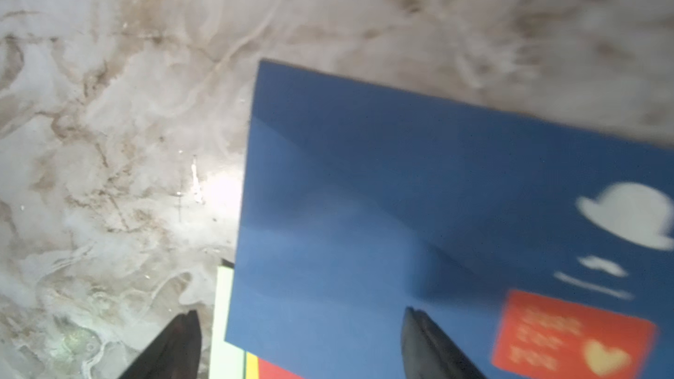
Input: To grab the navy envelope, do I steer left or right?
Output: Measured against the claw, the navy envelope lies right.
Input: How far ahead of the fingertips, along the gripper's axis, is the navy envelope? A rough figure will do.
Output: For the fingertips to be even with the navy envelope, the arm must advance 16 millimetres.
